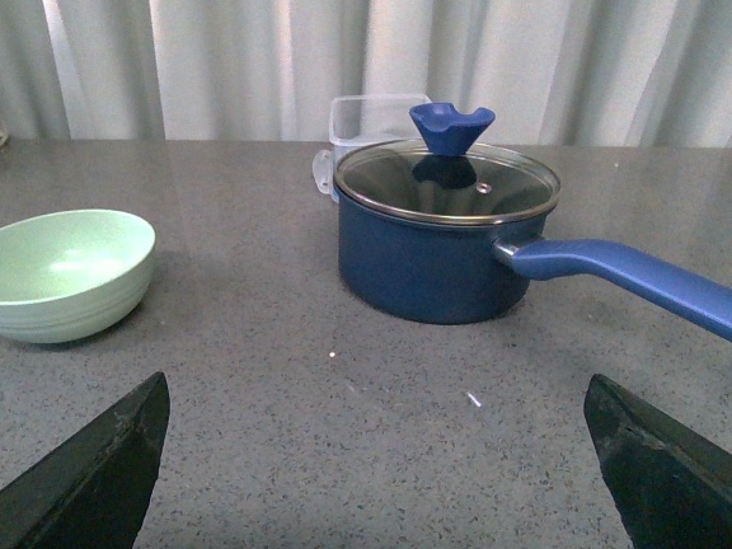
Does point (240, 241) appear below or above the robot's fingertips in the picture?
above
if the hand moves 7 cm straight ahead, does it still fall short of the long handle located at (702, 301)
yes
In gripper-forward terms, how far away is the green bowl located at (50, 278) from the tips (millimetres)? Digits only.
271
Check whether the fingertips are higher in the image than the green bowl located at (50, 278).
no
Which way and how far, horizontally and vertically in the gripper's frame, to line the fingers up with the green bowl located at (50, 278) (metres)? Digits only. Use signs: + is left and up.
(0.230, -0.137)
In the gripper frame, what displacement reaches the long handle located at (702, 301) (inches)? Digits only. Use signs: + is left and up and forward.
(-6.7, -2.4, 4.8)
